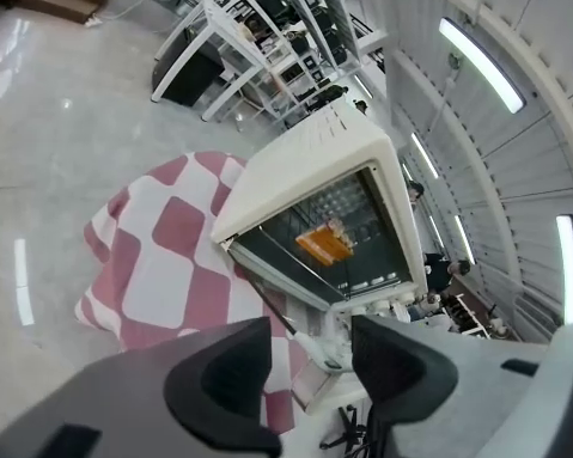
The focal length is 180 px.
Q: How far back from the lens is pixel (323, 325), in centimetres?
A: The depth is 43.3 centimetres.
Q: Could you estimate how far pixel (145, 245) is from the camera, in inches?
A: That's 7.5 inches.
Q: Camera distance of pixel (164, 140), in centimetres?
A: About 106.7 centimetres from the camera.
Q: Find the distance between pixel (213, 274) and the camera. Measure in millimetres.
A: The depth is 252 millimetres.
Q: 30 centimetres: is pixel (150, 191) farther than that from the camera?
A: no
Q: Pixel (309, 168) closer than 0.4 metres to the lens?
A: yes
